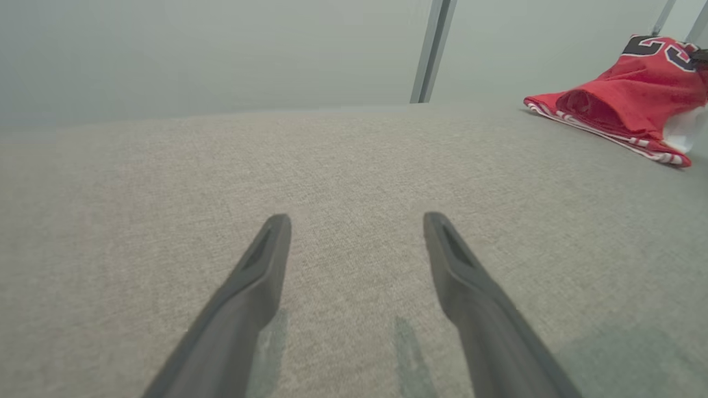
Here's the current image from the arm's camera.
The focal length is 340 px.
Say the depth of the point at <137, 114>. 0.542 meters
Say the depth of the point at <617, 135>. 0.363 meters
Say the depth of the point at <68, 204>. 0.162 meters
